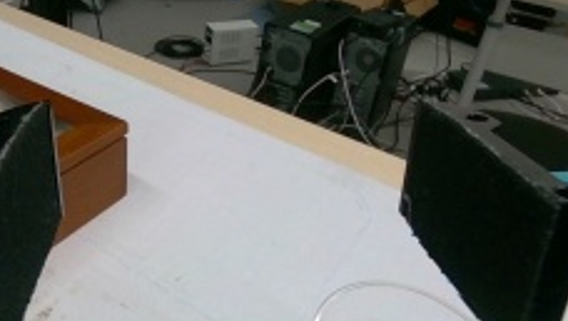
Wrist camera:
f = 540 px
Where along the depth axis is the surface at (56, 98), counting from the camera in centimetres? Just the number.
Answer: 37.1
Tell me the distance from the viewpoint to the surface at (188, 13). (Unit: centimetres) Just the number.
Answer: 269.8
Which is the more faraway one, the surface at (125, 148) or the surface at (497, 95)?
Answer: surface at (497, 95)
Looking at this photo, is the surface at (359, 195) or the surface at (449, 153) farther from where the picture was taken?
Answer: surface at (359, 195)
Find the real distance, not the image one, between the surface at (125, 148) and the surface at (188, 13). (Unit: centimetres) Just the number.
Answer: 247.3
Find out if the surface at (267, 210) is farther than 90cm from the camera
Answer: Nope.
